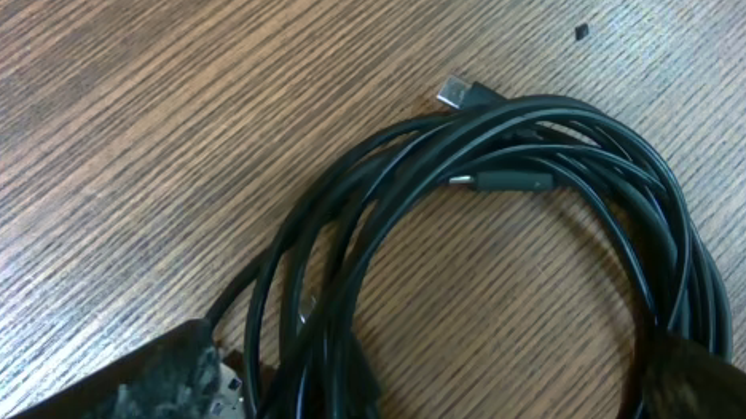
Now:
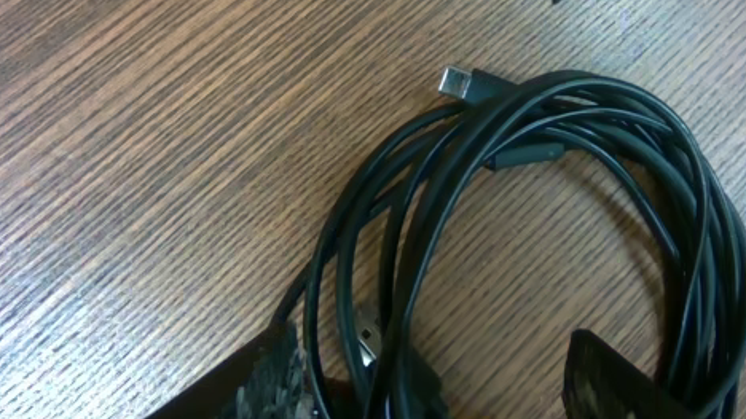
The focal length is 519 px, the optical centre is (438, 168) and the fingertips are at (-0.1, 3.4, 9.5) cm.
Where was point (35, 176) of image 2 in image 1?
[65, 214]
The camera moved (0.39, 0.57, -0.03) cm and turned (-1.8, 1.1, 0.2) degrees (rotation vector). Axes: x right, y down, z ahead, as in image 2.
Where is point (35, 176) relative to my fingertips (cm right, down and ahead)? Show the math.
Match in image 1: (65, 214)
Lens distortion: small
Corrected for the turn = (65, 214) rotated by (1.8, -1.1, -0.2) degrees = (51, 199)
Disparity in y = 199 - 176 = 23 px
Pixels from centre = 199 - 168 = 31 px
Depth = (focal length × move down - pixels from centre × move ahead) / disparity = (519 × 0.57 - 31 × (-0.03)) / 23 = (295.83 - (-0.93)) / 23 = 296.76 / 23 = 12.9 cm
Right of the camera ≈ -10.2 cm
Down from the camera ≈ 0.2 cm
From the fingertips = (right, down, depth) - fingertips = (-10.2, 0.2, 12.9) - (-0.1, 3.4, 9.5) = (-10.1, -3.2, 3.4) cm
Between the fingers? no
